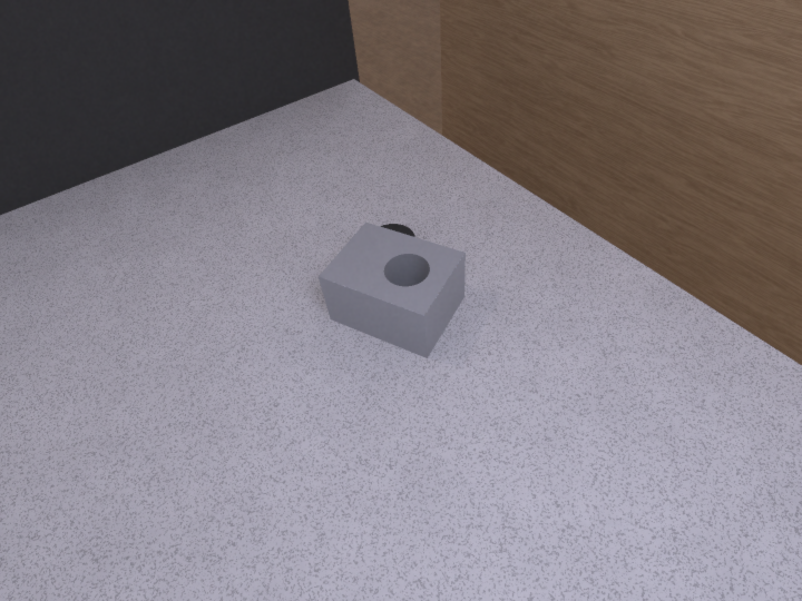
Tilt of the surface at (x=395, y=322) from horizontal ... 90 degrees
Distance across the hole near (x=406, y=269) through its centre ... 49mm
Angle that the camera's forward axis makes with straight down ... 41 degrees
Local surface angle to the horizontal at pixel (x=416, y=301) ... 0 degrees
